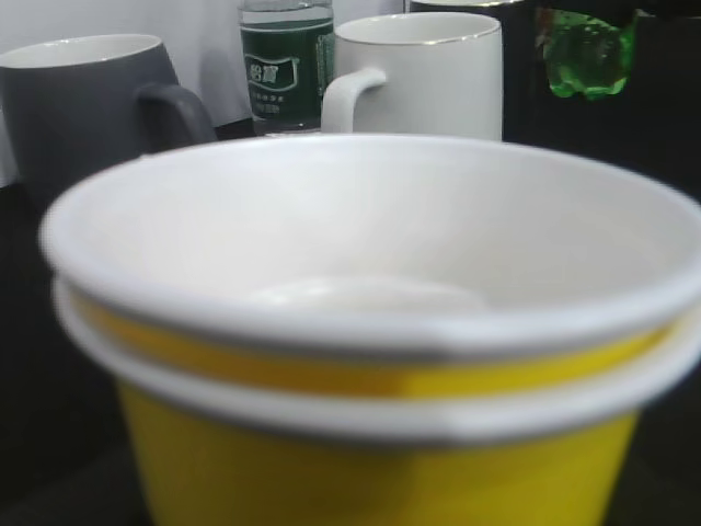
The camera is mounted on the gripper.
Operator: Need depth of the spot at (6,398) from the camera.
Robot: 16.9cm
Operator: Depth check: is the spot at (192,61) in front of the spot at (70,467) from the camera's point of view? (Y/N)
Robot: N
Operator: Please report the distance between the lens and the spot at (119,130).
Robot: 24.9cm
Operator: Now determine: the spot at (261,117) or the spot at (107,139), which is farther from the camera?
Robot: the spot at (261,117)
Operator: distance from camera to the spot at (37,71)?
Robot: 23.8cm
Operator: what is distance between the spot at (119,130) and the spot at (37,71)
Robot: 4.0cm
